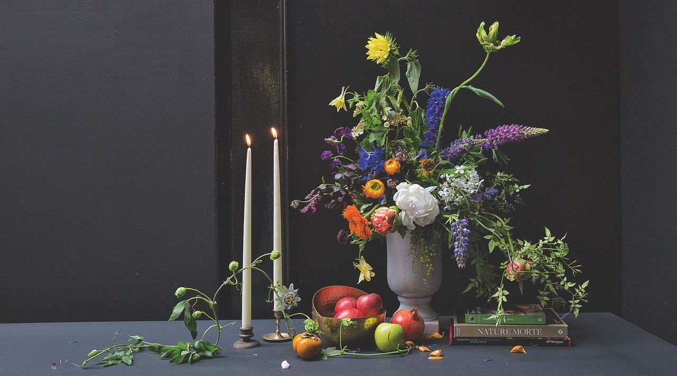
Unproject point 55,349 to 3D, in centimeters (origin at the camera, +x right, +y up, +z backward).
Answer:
(-57, -33, -102)

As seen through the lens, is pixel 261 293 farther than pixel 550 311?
Yes

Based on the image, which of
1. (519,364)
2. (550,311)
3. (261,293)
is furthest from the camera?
(261,293)

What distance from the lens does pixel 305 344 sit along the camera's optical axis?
0.93 m

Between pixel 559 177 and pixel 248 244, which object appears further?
pixel 559 177

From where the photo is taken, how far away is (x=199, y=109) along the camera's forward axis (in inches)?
50.3

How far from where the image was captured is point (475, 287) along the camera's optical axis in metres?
1.27

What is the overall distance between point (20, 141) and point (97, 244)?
322 mm

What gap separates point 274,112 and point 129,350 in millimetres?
648

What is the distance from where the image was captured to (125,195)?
1279 mm

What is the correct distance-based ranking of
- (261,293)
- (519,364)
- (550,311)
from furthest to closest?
(261,293) > (550,311) > (519,364)

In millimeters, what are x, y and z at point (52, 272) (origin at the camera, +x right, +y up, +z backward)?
(-720, -213, -1274)

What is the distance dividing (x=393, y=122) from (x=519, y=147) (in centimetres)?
41

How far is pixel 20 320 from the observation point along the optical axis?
4.20 feet

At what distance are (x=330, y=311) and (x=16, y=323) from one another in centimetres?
81

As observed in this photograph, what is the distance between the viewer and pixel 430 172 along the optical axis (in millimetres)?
1025

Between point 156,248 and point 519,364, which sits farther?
point 156,248

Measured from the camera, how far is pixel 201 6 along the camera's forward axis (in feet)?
4.22

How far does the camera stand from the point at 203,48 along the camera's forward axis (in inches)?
50.5

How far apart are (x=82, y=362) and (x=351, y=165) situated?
2.11ft

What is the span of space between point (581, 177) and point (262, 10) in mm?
906

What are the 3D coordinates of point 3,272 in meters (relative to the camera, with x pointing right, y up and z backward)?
(-0.84, -0.21, -1.28)

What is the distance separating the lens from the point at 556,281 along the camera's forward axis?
1265 mm
